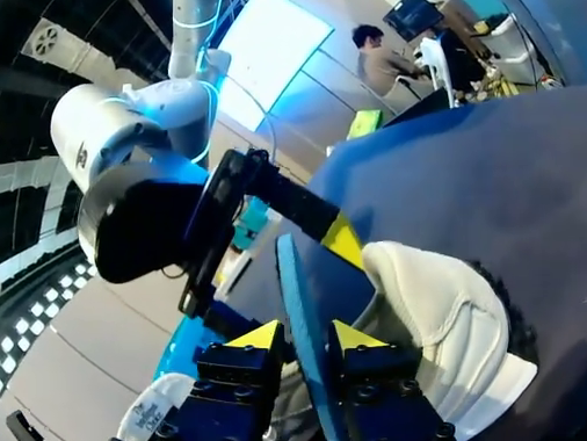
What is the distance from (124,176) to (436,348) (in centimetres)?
15.5

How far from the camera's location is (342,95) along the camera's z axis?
6.158ft

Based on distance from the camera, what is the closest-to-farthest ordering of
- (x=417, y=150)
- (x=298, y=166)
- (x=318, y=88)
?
(x=417, y=150) → (x=318, y=88) → (x=298, y=166)

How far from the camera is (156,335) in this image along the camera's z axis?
77.17 inches

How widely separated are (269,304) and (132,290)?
7.599 ft

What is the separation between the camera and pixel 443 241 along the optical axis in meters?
0.207

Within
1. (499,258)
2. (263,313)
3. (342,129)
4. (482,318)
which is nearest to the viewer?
(482,318)

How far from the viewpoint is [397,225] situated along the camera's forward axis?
29.3 centimetres

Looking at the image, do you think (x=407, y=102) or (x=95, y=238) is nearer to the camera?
(x=95, y=238)

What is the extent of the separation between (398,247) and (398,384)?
49mm

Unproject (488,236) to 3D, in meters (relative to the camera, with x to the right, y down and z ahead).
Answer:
(0.165, 0.012, 0.159)

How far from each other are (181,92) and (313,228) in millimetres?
252

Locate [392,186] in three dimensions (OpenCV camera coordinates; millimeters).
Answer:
(157, -55, 365)

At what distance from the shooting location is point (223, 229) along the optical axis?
0.527ft

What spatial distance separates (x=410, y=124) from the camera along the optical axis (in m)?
0.438

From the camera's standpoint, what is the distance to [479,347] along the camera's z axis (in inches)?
2.57

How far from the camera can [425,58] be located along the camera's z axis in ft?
2.827

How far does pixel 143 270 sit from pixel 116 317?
249.0 cm

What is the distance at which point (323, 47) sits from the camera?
149.9cm

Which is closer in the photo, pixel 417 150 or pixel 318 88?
pixel 417 150

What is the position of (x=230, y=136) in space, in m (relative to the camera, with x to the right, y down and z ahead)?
(-0.589, -0.778, 2.130)

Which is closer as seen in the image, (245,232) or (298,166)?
(245,232)

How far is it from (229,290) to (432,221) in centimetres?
178.6
